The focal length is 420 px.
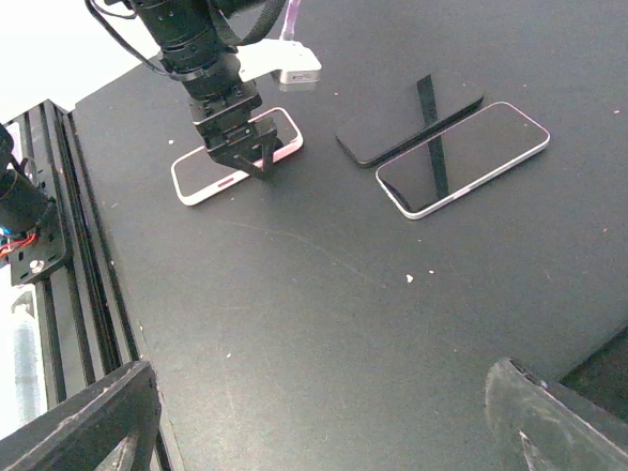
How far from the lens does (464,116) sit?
1.382 ft

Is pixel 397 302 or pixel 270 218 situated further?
pixel 270 218

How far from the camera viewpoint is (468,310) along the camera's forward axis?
0.311 m

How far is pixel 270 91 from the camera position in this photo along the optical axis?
54.2cm

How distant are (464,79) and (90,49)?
1.975 ft

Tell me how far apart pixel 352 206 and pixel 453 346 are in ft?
0.519

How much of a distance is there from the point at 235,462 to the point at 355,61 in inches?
17.98

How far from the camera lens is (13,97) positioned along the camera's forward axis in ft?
2.293

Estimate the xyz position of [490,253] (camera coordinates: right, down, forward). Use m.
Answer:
(0.139, 0.014, 0.331)

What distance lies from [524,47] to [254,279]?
1.247 ft

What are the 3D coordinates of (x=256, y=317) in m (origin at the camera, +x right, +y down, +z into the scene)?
(-0.050, 0.070, 0.359)

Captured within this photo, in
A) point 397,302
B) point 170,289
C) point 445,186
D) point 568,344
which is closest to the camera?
point 568,344

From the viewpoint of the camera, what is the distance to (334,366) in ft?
1.038

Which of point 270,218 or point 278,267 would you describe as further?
point 270,218

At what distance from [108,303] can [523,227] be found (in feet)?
1.283

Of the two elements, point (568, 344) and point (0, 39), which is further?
point (0, 39)

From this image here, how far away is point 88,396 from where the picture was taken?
7.3 cm

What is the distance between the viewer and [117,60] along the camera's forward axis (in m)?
0.710

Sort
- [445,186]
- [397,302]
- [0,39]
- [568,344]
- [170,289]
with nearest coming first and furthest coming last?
[568,344] → [397,302] → [445,186] → [170,289] → [0,39]

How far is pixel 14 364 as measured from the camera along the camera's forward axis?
0.403 meters

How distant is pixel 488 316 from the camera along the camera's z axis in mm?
305

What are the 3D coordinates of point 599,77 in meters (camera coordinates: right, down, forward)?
(0.273, -0.151, 0.399)

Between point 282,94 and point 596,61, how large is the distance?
1.112 feet
